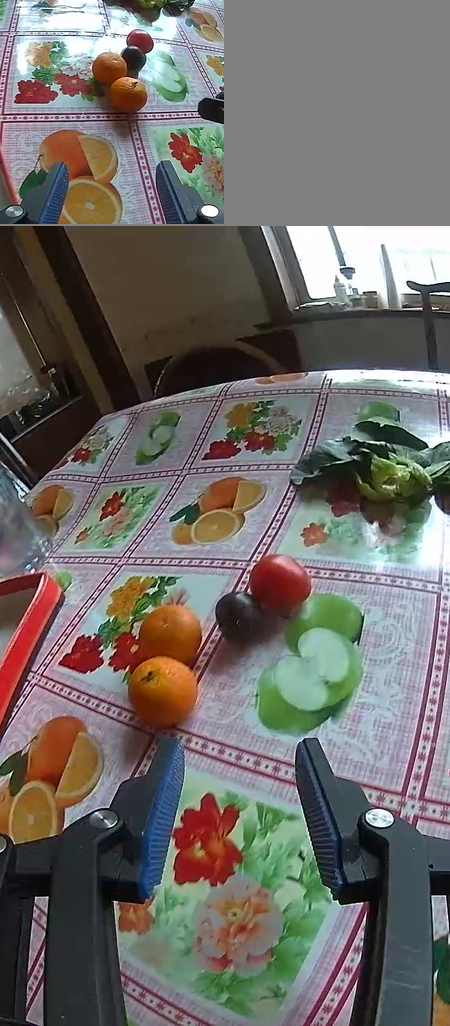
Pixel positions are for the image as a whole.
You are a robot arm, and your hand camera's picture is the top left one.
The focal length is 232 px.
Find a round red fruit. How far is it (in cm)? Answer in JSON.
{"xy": [140, 41], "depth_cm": 26.4}
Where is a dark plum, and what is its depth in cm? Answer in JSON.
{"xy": [133, 58], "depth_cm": 25.2}
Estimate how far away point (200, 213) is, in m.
0.074
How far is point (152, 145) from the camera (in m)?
0.210
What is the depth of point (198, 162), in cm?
21.0
